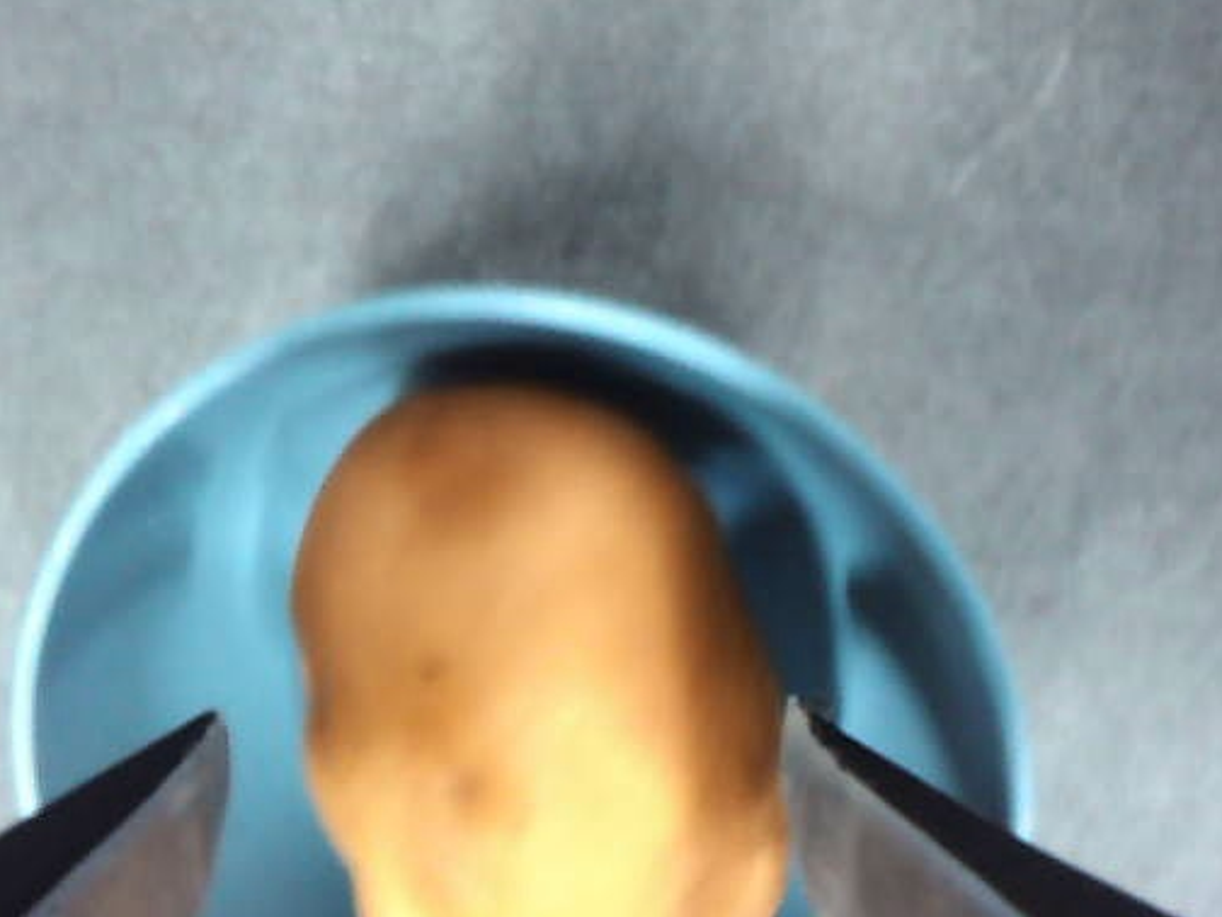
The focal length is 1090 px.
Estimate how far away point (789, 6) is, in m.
0.159
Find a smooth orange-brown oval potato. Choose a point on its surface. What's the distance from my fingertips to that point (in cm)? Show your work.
Where the fingertips would meet: pixel (515, 738), depth ≈ 13.4 cm
Smooth orange-brown oval potato: pixel (549, 702), depth ≈ 12.8 cm
Forward = object depth - fingertip depth = 12.8 - 13.4 = -0.6 cm
Right of the fingertips ≈ 0.4 cm
Down from the fingertips ≈ -0.5 cm
Straight-line distance = sqrt(forward^2 + right^2 + down^2) = sqrt((-0.6)^2 + 0.4^2 + (-0.5)^2) = 0.9 cm
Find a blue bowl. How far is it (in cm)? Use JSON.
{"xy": [153, 627], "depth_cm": 15.7}
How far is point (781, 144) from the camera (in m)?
0.163
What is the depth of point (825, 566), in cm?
15.3
